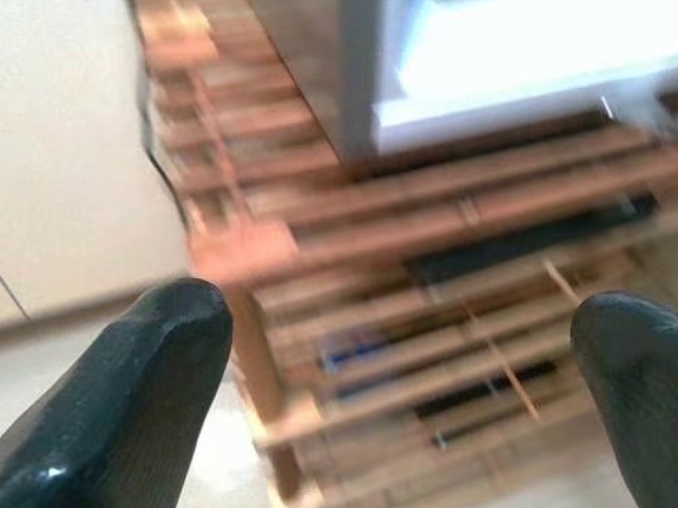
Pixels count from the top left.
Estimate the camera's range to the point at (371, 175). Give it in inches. Its depth is about 13.1 inches.
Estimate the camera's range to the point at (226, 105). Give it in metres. The camera is 0.347 metres from the point at (226, 105).
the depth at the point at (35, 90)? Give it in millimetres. I'd say 642 millimetres.
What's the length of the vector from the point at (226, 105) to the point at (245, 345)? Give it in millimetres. It comes to 146 millimetres.
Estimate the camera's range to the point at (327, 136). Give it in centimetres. The camera is 32.5 centimetres from the point at (327, 136).
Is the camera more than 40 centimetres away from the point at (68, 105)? Yes
